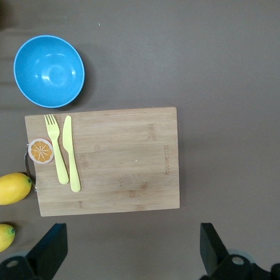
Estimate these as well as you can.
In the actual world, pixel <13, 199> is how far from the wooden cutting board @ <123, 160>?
24.7 cm
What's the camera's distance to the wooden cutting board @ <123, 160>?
51.1 cm
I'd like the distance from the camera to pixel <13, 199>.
48.8 cm
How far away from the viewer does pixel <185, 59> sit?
48.3 cm
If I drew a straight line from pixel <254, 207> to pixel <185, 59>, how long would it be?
38.9 cm
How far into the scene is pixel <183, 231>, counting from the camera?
55.1 cm
